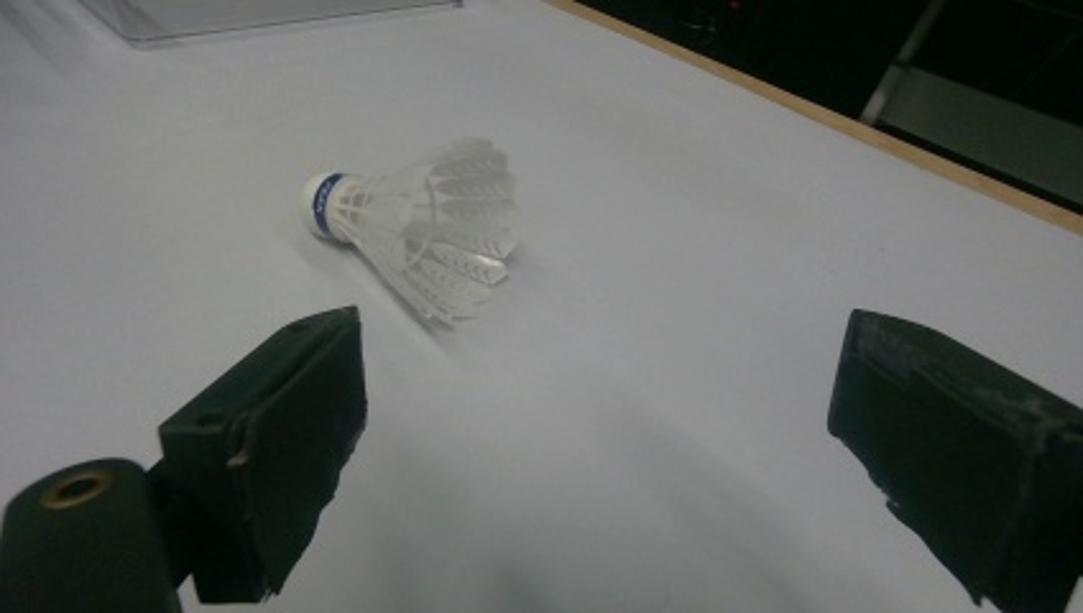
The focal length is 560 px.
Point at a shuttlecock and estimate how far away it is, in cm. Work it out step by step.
Pixel: (422, 223)
Edges: (402, 170), (438, 319)
Size in pixels = √((438 - 402)² + (319 - 170)²) = 153 px
Real size ≈ 5.1 cm
Distance = focal length × real size / size in pixels = 560 × 5.1 / 153 = 18.7 cm
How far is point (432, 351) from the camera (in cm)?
18.9
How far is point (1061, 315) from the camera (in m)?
0.26
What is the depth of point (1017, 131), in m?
1.37
